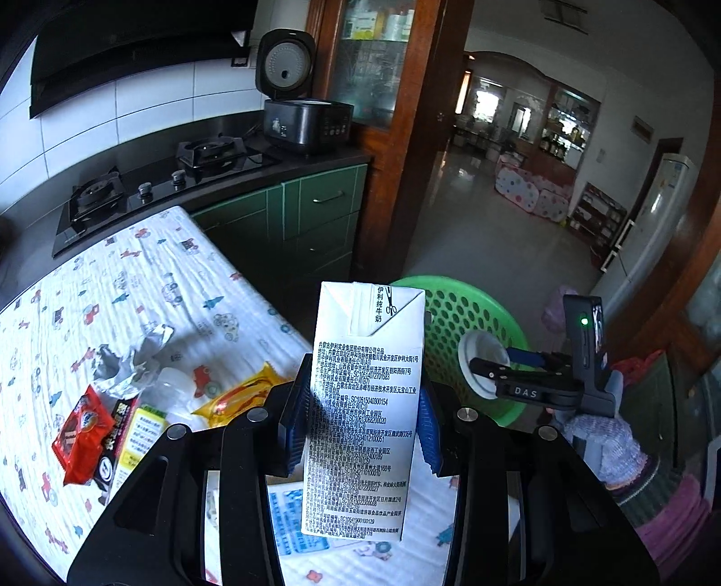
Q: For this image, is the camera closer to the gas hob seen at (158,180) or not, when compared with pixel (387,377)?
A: No.
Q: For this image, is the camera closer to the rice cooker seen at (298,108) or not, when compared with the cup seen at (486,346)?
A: No.
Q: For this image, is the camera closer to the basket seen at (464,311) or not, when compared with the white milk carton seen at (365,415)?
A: No.
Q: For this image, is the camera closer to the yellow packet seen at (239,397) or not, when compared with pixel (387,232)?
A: Yes.
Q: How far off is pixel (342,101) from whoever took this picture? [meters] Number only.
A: 1.035
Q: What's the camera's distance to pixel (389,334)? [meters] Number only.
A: 0.101
